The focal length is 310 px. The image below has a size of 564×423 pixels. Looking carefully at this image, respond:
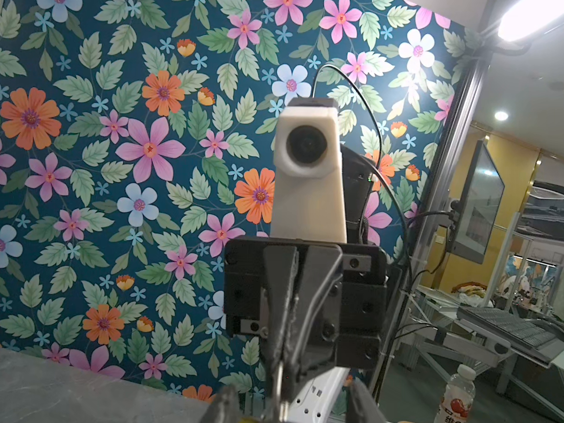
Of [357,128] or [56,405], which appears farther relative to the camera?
[357,128]

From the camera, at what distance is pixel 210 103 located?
696mm

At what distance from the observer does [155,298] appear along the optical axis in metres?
0.723

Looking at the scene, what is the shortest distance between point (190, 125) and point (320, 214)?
57.7 centimetres

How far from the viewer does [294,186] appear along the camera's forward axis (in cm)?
18.9

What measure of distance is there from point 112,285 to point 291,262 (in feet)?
2.234

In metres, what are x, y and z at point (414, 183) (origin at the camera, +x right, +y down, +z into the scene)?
(0.315, -0.061, 0.727)

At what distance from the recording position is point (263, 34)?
68.9 cm

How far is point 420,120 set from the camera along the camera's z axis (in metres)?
0.718

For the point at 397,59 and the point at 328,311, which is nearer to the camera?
the point at 328,311

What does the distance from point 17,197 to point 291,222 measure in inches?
29.60

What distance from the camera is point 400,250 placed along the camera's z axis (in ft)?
2.407

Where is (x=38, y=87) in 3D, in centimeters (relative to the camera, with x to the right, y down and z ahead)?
(-50.8, -24.2, 68.0)

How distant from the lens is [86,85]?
0.683 meters

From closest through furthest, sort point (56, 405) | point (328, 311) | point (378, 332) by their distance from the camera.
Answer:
point (328, 311), point (378, 332), point (56, 405)

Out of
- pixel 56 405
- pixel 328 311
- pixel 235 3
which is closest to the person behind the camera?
pixel 328 311

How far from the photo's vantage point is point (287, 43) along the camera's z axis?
69.2cm

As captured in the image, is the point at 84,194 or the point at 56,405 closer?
the point at 56,405

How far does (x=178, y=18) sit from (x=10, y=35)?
34.1 centimetres

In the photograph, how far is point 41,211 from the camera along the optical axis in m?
0.694

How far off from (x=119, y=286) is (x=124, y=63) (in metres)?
0.454

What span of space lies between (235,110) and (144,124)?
0.199 meters

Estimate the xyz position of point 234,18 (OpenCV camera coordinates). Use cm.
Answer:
(-9.9, -38.5, 68.5)
